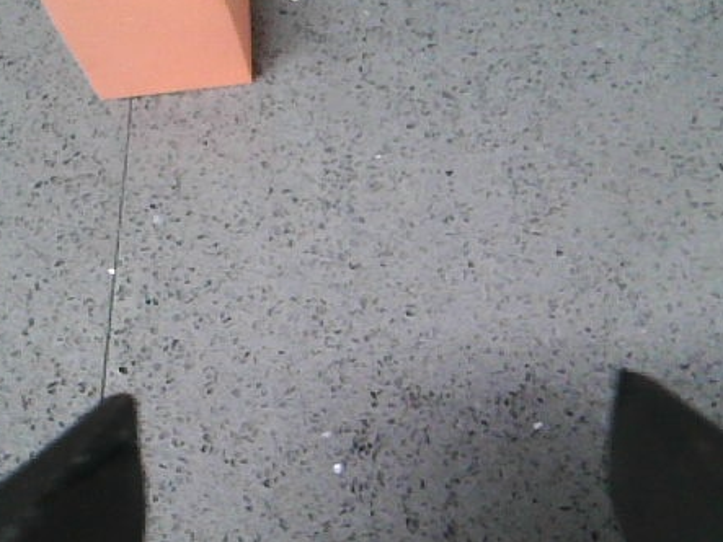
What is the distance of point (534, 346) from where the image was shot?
262 mm

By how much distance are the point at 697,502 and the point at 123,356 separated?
8.44 inches

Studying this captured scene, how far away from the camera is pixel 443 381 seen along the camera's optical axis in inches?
10.24

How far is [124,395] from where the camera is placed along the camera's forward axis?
0.373 ft

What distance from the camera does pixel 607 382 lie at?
0.256 m

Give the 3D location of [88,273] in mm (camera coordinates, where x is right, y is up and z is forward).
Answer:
(-95, -1, 282)

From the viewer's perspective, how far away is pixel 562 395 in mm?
256

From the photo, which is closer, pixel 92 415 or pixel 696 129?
pixel 92 415

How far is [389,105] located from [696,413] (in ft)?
0.717

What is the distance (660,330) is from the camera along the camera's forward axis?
262mm

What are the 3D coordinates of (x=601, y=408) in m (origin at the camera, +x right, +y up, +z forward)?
(0.074, -0.043, 0.253)

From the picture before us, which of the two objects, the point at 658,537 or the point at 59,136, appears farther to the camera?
the point at 59,136

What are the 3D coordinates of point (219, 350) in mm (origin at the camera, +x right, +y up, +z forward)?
(-47, -26, 269)

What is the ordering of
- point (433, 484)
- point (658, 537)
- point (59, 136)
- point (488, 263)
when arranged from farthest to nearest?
point (59, 136), point (488, 263), point (433, 484), point (658, 537)

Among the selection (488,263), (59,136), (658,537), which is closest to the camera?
(658,537)

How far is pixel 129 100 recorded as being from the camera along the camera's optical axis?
0.311 m

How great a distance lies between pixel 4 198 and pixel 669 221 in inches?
9.39

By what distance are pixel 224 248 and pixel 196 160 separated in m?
0.039

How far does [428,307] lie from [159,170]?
0.371ft

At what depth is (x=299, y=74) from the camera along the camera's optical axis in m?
0.311

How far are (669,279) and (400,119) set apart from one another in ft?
0.362

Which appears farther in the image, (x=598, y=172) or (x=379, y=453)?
(x=598, y=172)

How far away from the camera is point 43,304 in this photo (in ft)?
0.916
